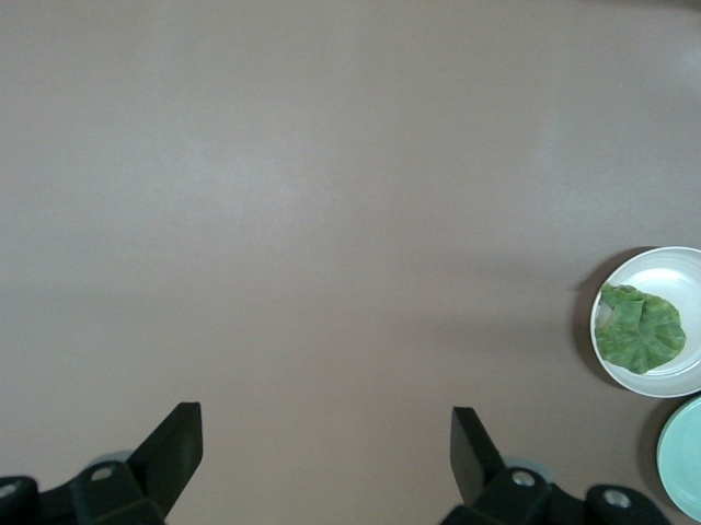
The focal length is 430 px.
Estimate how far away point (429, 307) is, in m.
0.577
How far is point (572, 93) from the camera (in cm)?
53.9
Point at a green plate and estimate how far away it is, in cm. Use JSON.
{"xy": [680, 440], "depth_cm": 57.5}
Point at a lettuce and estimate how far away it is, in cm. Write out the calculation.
Pixel: (641, 338)
Endpoints: (623, 367), (651, 296)
Apparent size = √((651 - 623)² + (367 - 296)²) = 76 px
True size ≈ 10.0 cm
Depth = focal length · true size / apparent size = 430 · 10.0 / 76 = 56.6 cm
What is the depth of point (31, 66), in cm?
56.5
